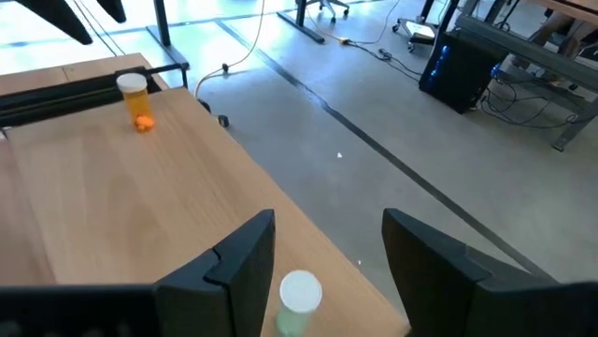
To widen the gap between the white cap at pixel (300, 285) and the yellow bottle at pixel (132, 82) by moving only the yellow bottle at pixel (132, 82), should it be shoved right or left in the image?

left

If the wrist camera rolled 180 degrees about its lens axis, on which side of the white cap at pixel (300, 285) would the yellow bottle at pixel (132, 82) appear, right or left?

right

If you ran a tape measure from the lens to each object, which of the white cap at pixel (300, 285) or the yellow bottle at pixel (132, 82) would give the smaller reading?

the white cap

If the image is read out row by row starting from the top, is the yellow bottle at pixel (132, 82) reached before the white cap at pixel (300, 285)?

yes

